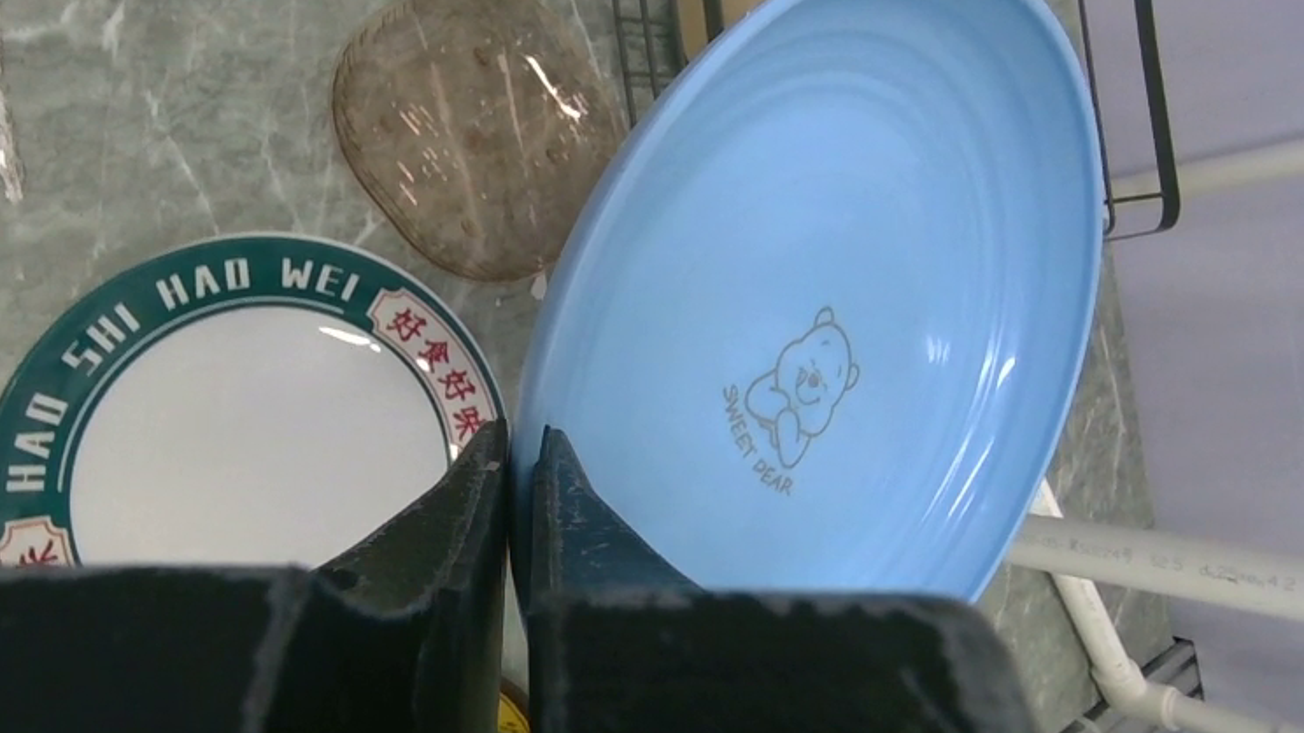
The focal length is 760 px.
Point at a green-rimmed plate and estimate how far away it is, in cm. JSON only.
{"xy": [248, 400], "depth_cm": 31.1}
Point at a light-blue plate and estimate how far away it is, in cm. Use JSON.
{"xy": [805, 358], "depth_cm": 19.4}
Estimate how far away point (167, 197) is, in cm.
31.8
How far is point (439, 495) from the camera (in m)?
0.104
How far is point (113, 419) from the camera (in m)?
0.283
